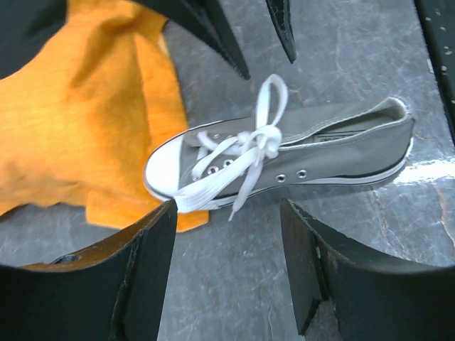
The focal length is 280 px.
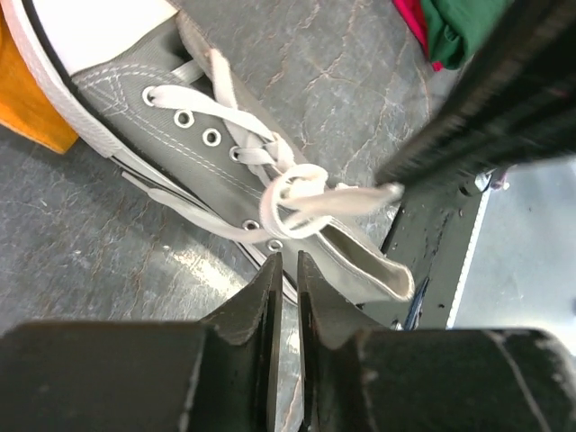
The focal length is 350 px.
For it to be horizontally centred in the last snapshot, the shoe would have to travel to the right.
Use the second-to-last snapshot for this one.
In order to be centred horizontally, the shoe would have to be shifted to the left.
